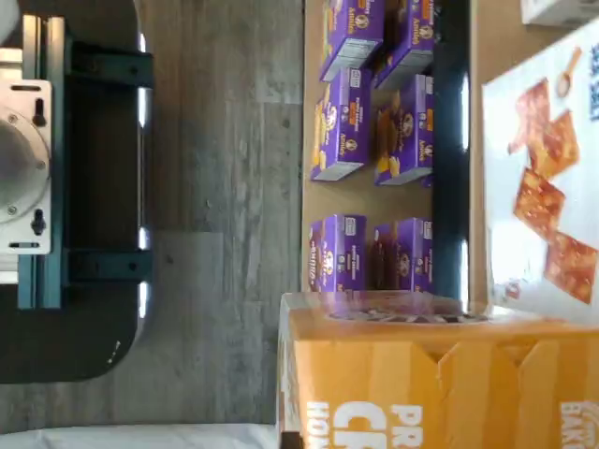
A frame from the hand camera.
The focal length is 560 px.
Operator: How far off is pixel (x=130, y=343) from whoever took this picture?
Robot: Approx. 0.691 m.
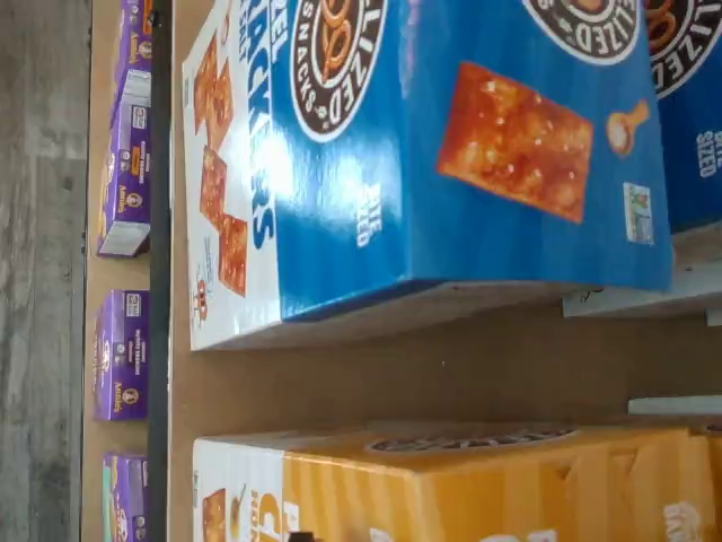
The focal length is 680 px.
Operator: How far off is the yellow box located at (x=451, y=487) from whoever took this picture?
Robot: Approx. 0.121 m.
